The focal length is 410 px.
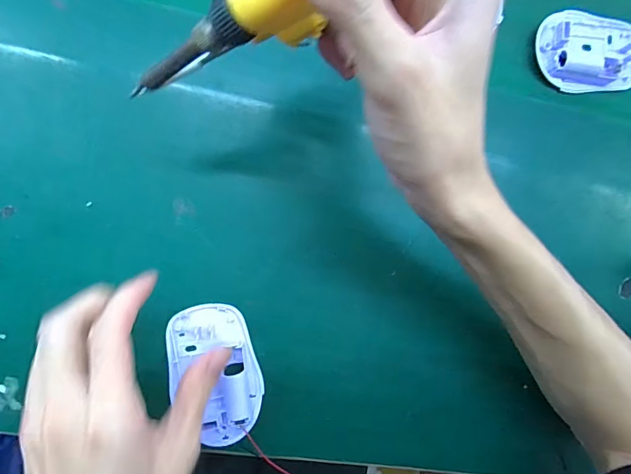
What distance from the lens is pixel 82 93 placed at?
0.938 ft

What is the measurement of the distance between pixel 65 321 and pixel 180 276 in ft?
0.295

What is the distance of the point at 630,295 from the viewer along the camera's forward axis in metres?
0.326

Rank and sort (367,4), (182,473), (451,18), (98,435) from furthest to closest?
(182,473) > (98,435) > (451,18) > (367,4)

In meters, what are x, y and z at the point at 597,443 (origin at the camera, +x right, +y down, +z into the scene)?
(0.186, 0.136, 0.258)

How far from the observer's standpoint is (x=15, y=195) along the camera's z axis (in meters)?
0.283

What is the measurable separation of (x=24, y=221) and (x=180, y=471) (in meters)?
0.193

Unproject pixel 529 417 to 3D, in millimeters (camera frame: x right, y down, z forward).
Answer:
(170, 143, 315)

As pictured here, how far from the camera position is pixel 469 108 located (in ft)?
0.537

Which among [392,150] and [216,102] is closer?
[392,150]

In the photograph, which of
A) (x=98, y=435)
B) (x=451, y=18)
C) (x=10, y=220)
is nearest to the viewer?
(x=451, y=18)

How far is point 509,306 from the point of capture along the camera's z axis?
0.224 metres

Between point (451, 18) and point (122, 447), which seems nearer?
point (451, 18)

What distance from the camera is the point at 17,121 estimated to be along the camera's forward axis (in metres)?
0.283

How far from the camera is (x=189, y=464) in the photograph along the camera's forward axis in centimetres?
22.5

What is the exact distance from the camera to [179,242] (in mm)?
293

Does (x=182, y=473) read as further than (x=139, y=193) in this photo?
No

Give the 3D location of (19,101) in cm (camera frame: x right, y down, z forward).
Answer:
(-19.3, -8.8, 28.2)

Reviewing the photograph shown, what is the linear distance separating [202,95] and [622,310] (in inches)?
14.25

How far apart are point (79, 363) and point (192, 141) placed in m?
0.157

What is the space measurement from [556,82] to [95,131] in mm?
345

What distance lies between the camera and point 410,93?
14.5cm
